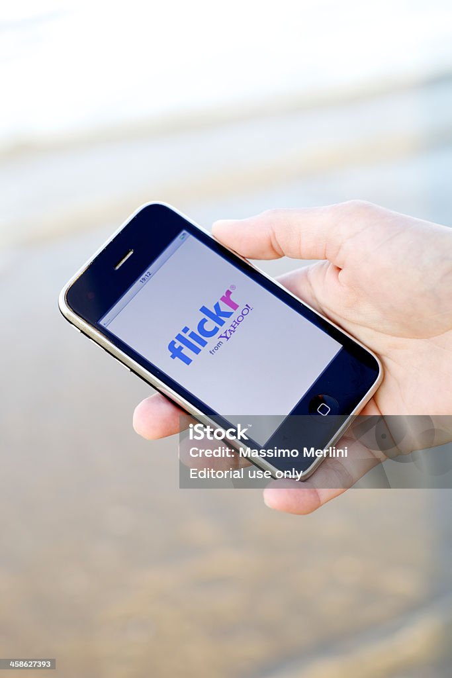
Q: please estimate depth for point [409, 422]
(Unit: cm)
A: Close to 35.8 cm.
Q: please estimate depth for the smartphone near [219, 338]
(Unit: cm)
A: Close to 34.9 cm.
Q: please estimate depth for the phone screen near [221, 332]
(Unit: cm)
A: Close to 35.0 cm.
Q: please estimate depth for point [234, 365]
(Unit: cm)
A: Close to 34.6 cm.
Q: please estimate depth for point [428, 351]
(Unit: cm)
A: Close to 35.5 cm.
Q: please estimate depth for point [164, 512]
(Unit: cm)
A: Close to 40.1 cm.
